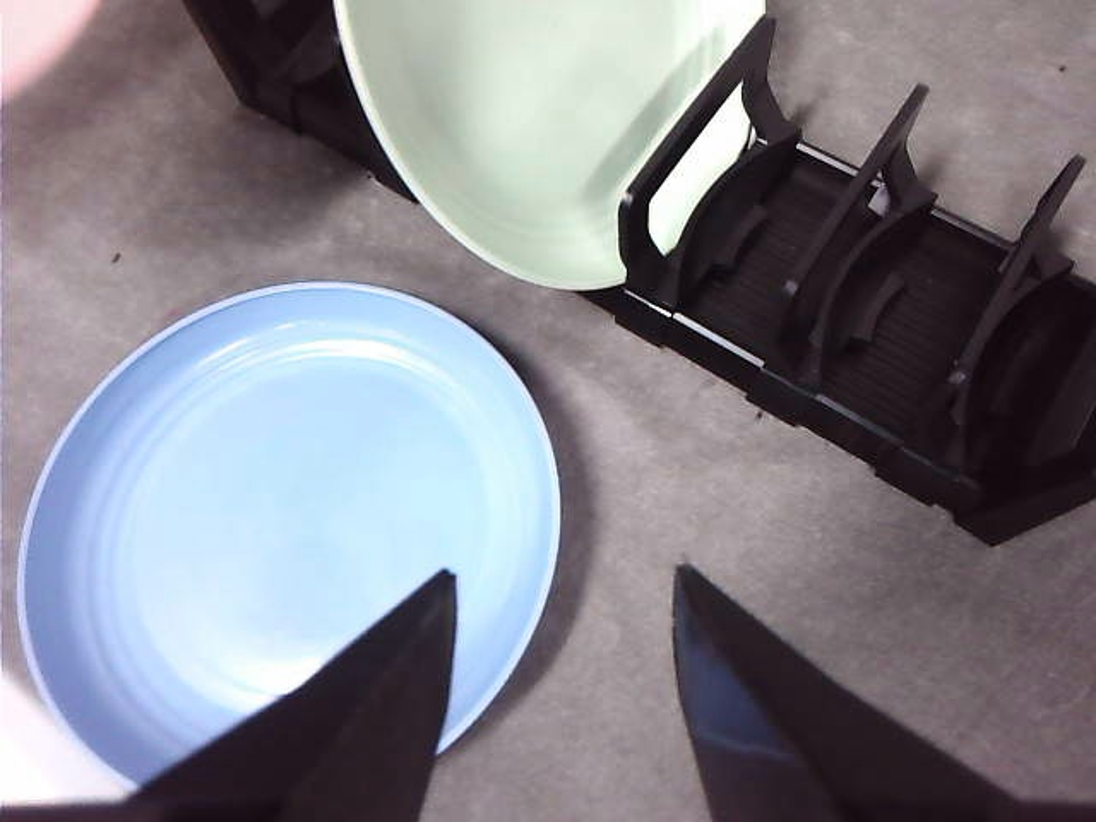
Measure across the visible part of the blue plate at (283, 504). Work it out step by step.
True size ≈ 19.9 cm
Edge pixels: (20, 557), (559, 495)
Apparent size = √((559 − 20)² + (557 − 495)²) = 543 px
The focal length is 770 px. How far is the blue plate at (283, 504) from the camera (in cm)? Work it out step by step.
Depth = focal length × true size / apparent size = 770 × 19.9 / 543 = 28.2 cm
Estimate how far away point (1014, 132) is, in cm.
36.5
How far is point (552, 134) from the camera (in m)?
0.309
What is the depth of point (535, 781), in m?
0.272
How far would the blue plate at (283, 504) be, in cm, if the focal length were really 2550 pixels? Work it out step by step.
Depth = focal length × true size / apparent size = 2550 × 19.9 / 543 = 93.5 cm
